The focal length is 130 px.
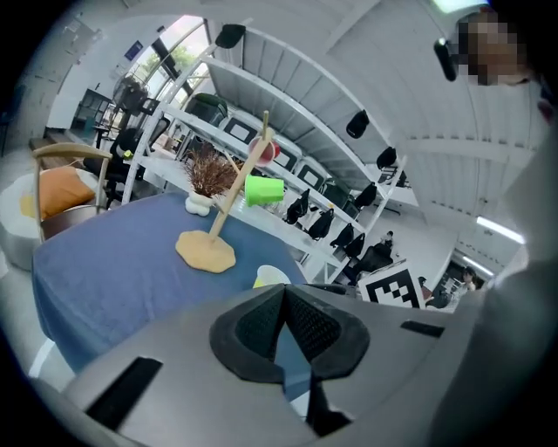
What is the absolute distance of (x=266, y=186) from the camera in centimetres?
26.4

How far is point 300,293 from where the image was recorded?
9.3cm

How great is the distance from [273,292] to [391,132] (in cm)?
264.8

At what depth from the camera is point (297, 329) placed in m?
0.087

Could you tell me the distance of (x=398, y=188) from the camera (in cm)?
314.1

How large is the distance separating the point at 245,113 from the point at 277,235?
921mm

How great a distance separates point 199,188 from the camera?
0.413 metres

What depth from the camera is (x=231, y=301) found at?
0.075 m

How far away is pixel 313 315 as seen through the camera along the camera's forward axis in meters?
0.073

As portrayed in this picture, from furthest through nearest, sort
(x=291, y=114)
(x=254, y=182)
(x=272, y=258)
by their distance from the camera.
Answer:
(x=291, y=114)
(x=272, y=258)
(x=254, y=182)

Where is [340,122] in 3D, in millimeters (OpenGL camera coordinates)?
(593, 1011, -1100)

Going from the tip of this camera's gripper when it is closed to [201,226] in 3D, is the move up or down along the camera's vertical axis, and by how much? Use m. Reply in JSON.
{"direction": "up", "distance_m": 0.035}

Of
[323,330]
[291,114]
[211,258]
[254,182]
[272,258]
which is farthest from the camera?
[291,114]

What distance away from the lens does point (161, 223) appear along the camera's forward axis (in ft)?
0.938

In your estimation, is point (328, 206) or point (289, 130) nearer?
point (328, 206)

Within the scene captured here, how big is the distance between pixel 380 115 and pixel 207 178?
244.3cm

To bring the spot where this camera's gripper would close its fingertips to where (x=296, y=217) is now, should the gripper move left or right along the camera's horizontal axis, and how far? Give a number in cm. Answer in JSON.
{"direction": "right", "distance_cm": 9.0}

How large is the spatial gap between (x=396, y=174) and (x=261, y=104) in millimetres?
1463

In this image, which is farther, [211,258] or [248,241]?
[248,241]

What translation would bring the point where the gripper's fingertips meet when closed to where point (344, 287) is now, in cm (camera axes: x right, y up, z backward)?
(10.3, -6.5, -9.7)

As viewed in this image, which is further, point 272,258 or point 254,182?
point 272,258

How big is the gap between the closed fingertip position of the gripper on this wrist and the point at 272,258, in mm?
396

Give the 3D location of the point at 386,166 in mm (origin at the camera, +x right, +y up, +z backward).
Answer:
(928, 490, -945)

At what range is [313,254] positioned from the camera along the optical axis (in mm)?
1136

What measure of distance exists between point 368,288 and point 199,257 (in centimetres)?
32.1

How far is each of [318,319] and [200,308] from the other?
0.071m

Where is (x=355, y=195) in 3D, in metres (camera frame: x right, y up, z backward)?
(0.937, 0.336, -1.558)
